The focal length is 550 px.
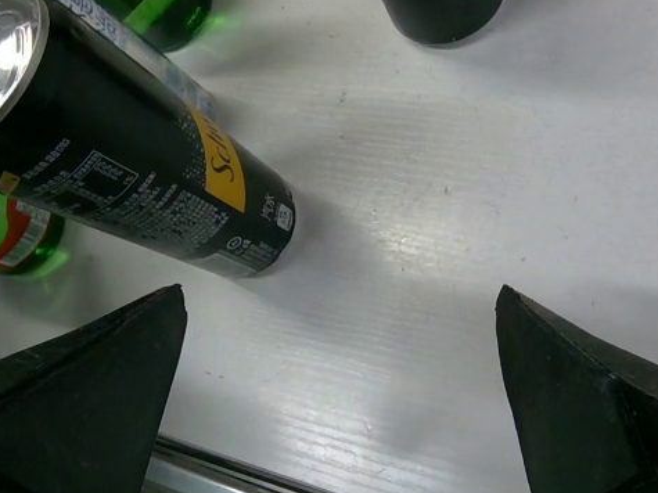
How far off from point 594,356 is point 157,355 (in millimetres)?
97

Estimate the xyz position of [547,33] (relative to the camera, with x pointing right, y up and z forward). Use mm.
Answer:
(99, 96, 238)

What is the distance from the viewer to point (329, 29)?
0.28 meters

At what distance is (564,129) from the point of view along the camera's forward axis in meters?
0.23

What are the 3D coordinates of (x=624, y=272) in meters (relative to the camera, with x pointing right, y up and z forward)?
(0.115, -0.010, 0.205)

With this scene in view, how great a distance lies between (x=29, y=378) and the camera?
0.284 feet

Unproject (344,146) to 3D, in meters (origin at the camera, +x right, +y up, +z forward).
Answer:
(0.008, 0.049, 0.266)

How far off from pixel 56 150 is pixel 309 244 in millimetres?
132

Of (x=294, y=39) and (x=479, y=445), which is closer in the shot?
(x=479, y=445)

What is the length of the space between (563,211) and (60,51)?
186 millimetres

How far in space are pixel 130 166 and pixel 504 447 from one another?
0.17 meters

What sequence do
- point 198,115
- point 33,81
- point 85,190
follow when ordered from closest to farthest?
point 33,81, point 85,190, point 198,115

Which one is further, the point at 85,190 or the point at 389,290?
the point at 389,290

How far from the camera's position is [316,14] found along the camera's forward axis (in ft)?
0.95

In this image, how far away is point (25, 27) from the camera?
14.1 cm

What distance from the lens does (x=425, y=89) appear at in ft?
0.84

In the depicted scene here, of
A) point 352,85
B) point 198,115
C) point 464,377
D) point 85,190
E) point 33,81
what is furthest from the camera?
point 352,85

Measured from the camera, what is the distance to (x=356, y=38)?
0.910 feet

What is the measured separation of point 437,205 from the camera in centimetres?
24.1

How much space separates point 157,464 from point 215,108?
0.607 ft

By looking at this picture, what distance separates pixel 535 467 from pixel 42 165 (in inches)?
5.68

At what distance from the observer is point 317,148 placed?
0.27m

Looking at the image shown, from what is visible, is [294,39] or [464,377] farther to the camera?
[294,39]
